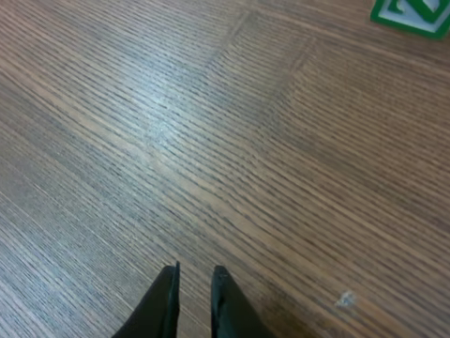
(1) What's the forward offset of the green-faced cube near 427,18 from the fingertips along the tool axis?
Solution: Approximately 2.4 inches
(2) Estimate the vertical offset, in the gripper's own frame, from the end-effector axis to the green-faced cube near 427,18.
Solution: Up: 3.0 inches
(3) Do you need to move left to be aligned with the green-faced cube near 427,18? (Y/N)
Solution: N
